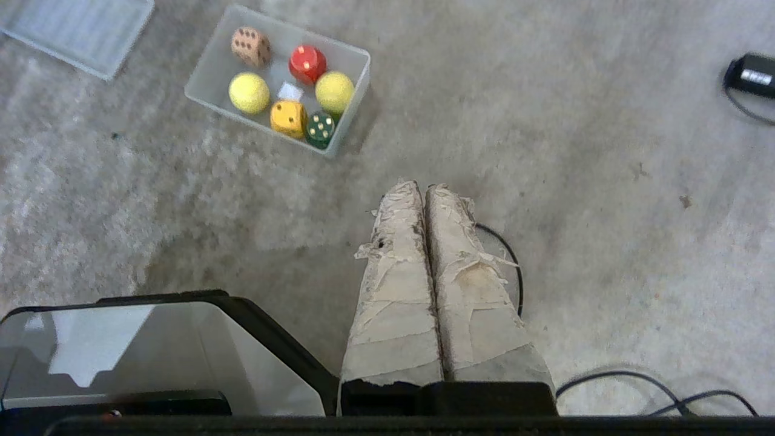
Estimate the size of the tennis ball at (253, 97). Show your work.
Real size ≈ 6.9 cm
Edge pixels: (234, 77), (264, 108)
Apparent size = sqrt((264 - 234)^2 + (108 - 77)^2) = 43 px
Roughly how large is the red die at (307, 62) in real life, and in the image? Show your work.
Real size ≈ 6.1 cm
Edge pixels: (294, 77), (319, 50)
Apparent size = sqrt((319 - 294)^2 + (77 - 50)^2) = 37 px
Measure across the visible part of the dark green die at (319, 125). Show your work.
Real size ≈ 5.7 cm
Edge pixels: (312, 144), (326, 112)
Apparent size = sqrt((326 - 312)^2 + (144 - 112)^2) = 35 px
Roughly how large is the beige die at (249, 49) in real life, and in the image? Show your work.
Real size ≈ 5.7 cm
Edge pixels: (243, 61), (259, 32)
Apparent size = sqrt((259 - 243)^2 + (61 - 32)^2) = 33 px
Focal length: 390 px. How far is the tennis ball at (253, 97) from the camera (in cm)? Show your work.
Distance = focal length * real size / apparent size = 390 * 6.9 / 43 = 62.6 cm
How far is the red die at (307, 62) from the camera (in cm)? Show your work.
Distance = focal length * real size / apparent size = 390 * 6.1 / 37 = 64.3 cm
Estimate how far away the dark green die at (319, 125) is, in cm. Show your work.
Distance = focal length * real size / apparent size = 390 * 5.7 / 35 = 63.5 cm
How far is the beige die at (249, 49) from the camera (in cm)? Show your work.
Distance = focal length * real size / apparent size = 390 * 5.7 / 33 = 67.4 cm
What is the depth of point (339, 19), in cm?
71.2
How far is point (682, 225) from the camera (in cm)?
62.2
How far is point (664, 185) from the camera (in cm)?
63.0
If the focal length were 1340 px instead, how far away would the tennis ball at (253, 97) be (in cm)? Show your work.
Distance = focal length * real size / apparent size = 1340 * 6.9 / 43 = 215.0 cm
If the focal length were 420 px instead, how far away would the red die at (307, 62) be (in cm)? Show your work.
Distance = focal length * real size / apparent size = 420 * 6.1 / 37 = 69.2 cm
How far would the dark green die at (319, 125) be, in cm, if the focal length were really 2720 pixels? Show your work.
Distance = focal length * real size / apparent size = 2720 * 5.7 / 35 = 443.0 cm
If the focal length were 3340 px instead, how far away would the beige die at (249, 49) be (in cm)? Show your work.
Distance = focal length * real size / apparent size = 3340 * 5.7 / 33 = 576.9 cm
